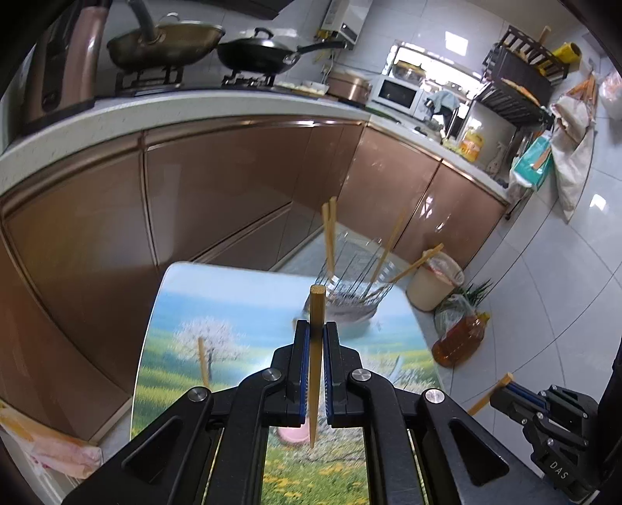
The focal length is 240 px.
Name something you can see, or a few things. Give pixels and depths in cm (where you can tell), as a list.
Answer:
- wooden chopstick (315, 349)
- landscape-print table (217, 302): 43.3 cm
- pink spoon (292, 432): 28.2 cm
- plastic bag (50, 450)

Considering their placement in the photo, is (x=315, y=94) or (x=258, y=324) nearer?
(x=258, y=324)

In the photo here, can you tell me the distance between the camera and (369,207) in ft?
4.440

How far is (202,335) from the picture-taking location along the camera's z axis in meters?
0.374

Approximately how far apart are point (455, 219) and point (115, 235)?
1394 millimetres

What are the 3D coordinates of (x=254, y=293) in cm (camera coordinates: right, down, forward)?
(-12.6, 6.0, 47.6)

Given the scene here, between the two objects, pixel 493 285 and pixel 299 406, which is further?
pixel 493 285

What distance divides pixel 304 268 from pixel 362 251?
0.451m

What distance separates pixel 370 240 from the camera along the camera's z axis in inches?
57.89

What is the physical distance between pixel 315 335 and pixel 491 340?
1.106 metres

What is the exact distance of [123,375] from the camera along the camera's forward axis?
0.430 meters

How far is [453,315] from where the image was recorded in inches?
43.38

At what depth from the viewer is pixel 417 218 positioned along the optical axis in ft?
4.090

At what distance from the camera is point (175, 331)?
1.176 feet

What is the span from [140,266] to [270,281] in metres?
0.282

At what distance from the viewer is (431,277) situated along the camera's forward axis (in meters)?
1.123

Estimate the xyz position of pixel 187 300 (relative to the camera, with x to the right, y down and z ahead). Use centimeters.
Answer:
(-24.7, 6.9, 41.2)

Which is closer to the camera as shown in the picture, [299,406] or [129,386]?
[299,406]
